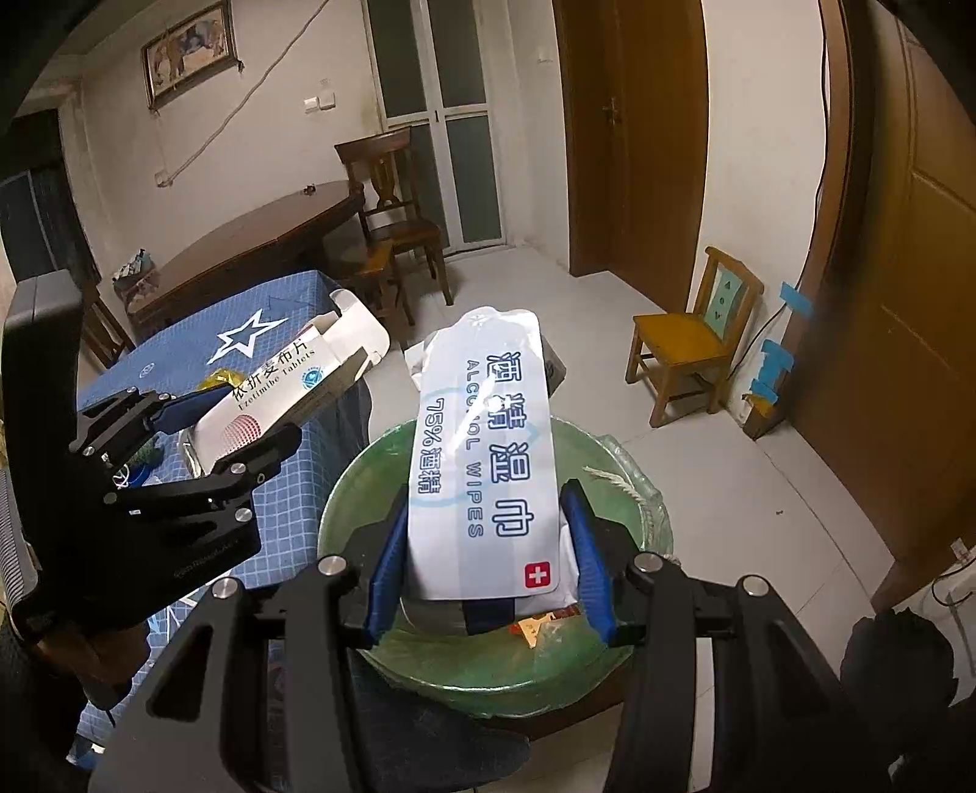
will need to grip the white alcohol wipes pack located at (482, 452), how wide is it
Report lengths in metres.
Around 0.040 metres, I'd say.
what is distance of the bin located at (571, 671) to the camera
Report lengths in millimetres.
Looks like 170 millimetres.
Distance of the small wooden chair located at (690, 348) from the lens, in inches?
Somewhere near 39.8 inches.
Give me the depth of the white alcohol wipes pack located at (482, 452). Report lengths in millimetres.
It's 103 millimetres away.
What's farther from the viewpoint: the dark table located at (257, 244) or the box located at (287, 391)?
The dark table, by depth.
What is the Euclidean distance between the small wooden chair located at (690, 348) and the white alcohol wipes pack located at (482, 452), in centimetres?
I get 110.1 centimetres.
